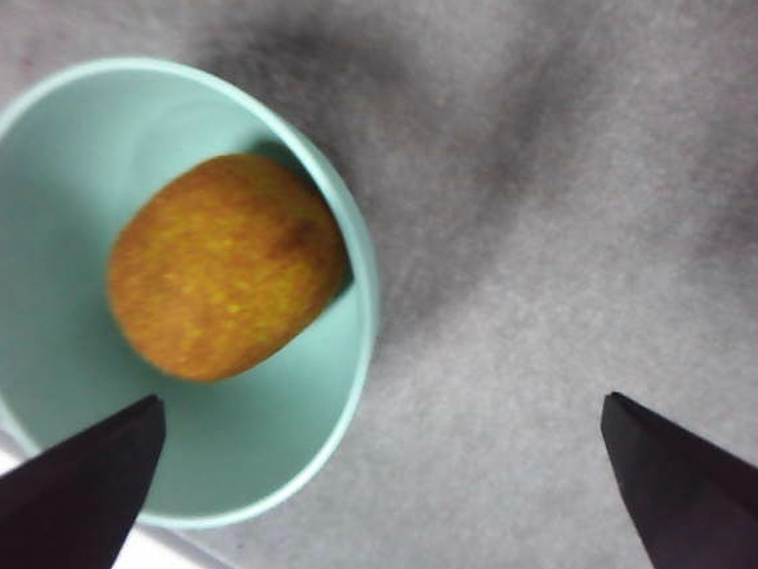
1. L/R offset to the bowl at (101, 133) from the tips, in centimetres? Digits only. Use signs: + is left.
8.1
